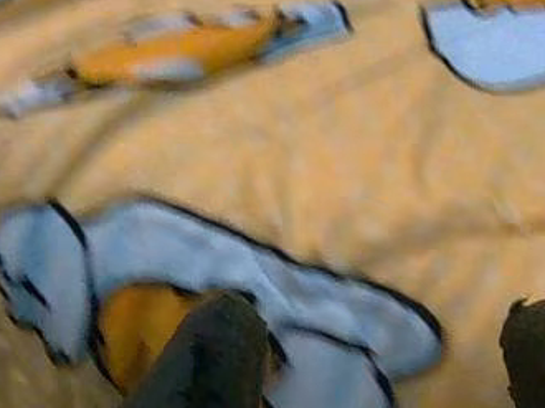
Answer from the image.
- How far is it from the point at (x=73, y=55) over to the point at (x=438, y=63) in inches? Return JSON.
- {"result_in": 10.3}
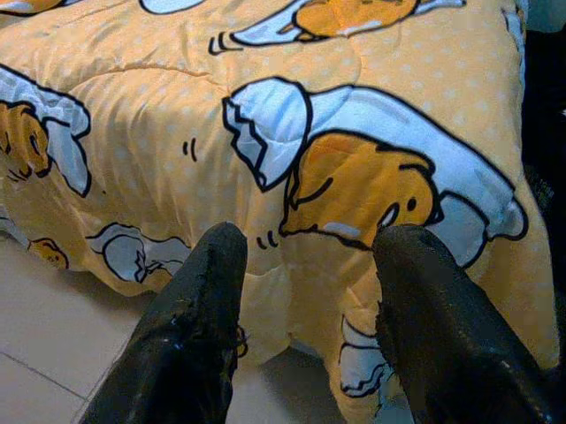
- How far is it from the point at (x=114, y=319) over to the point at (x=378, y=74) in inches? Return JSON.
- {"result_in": 31.7}
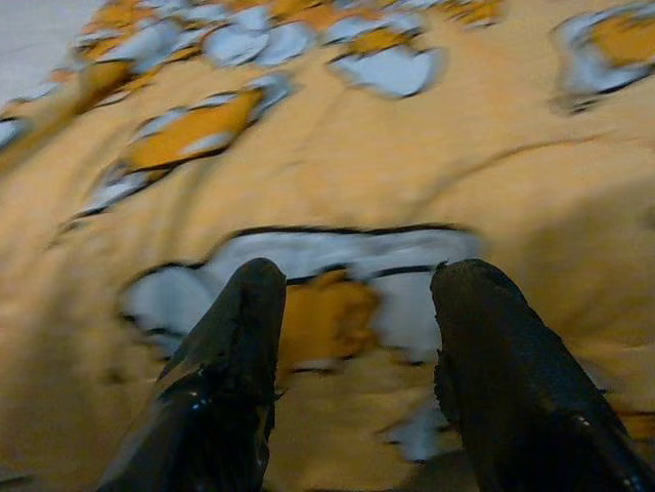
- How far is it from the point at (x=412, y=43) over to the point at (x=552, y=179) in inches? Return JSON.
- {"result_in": 10.6}
